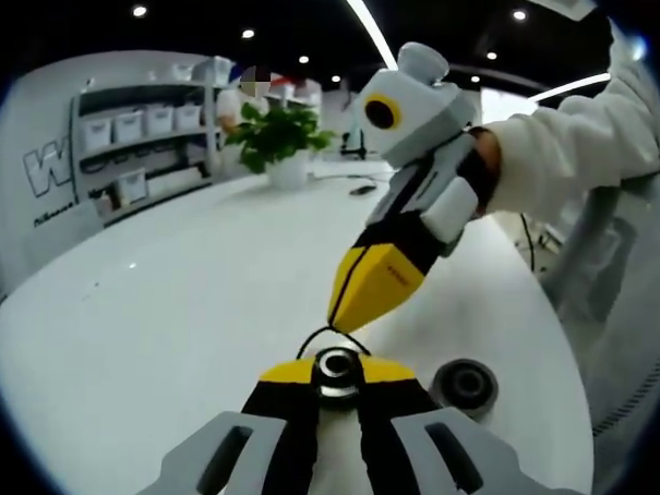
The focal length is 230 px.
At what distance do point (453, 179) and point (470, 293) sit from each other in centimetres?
14.5

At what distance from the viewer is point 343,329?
107mm

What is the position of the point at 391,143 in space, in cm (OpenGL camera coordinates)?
(4.3, 7.5, -15.0)

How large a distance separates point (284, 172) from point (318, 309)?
61.4cm

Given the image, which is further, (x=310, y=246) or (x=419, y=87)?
(x=310, y=246)

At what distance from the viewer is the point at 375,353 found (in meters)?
0.146

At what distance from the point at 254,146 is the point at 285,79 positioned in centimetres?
370.7

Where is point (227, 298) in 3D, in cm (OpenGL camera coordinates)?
(-10.2, -5.0, -21.2)

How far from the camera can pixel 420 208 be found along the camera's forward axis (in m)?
0.105

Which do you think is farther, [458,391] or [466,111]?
[466,111]

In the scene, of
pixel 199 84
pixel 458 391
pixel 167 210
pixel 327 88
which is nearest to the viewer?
pixel 458 391

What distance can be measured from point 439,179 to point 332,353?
0.375 feet

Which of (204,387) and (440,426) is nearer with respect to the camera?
(440,426)

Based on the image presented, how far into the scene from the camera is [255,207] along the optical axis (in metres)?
0.540

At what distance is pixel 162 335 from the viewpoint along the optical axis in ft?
0.516

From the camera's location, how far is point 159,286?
9.08 inches

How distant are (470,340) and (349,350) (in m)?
0.097

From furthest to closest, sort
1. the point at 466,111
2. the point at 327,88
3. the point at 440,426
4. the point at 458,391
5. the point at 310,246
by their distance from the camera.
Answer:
the point at 327,88, the point at 310,246, the point at 466,111, the point at 458,391, the point at 440,426

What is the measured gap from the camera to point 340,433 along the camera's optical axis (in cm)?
9.4

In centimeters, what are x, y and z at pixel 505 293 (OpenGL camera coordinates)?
(18.0, -4.7, -18.5)

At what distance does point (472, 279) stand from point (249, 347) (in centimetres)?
22.7

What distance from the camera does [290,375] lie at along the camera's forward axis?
0.285ft

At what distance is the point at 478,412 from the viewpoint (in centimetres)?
7.7
